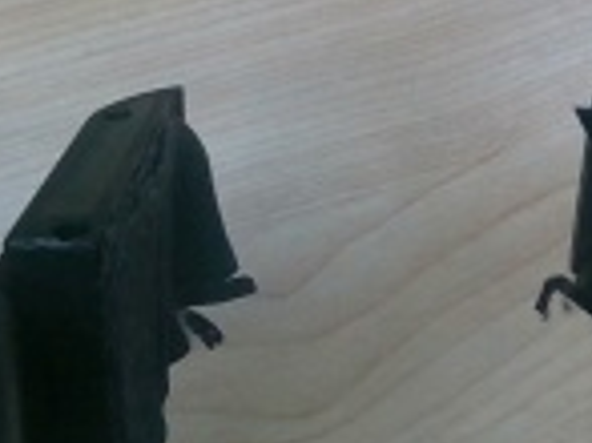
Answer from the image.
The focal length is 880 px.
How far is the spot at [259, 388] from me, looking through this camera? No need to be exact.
18 centimeters

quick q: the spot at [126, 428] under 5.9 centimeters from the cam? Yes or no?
no

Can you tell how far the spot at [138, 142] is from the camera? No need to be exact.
9 centimeters

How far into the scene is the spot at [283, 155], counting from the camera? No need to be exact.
20 centimeters

